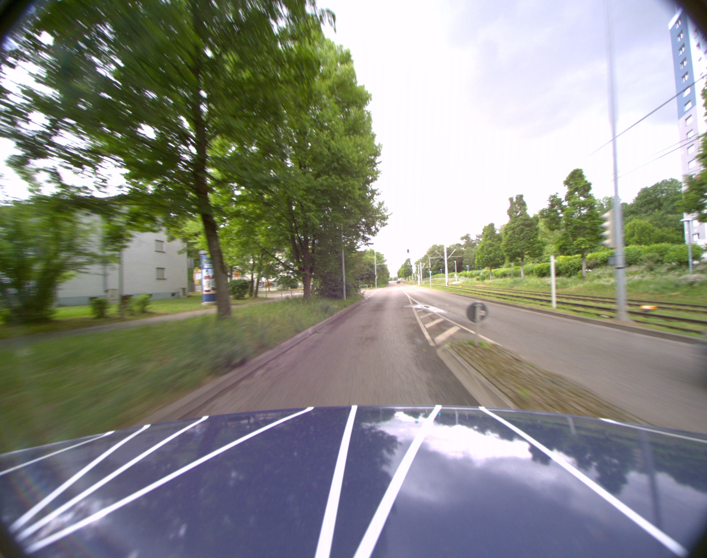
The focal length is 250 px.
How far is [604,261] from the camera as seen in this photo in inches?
965

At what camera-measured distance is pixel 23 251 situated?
887cm

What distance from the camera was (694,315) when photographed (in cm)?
946

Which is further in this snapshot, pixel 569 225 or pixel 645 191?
pixel 645 191

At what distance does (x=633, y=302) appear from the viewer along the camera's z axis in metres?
13.8

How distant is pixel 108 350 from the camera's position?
214 inches

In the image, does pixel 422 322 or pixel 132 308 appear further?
pixel 132 308

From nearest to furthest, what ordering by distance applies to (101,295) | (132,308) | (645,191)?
(132,308)
(101,295)
(645,191)

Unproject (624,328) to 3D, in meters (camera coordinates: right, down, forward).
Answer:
(7.84, 1.34, 7.21)

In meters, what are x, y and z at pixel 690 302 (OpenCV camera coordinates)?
(16.16, 0.98, 11.96)

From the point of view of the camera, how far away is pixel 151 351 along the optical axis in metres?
5.57

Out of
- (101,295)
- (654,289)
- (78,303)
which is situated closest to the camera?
(654,289)

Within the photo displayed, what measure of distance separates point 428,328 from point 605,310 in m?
9.83

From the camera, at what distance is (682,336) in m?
6.73

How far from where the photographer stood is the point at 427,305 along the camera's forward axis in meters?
16.6

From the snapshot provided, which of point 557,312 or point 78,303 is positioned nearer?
point 557,312

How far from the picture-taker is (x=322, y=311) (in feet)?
36.2

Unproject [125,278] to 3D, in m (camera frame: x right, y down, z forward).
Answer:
(-18.87, -0.23, 20.39)

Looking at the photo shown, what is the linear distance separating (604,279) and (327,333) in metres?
23.2

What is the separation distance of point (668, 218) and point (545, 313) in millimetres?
91330

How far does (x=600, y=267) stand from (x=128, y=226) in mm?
38590

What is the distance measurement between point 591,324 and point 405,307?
917 centimetres

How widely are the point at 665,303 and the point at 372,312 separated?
49.3 feet
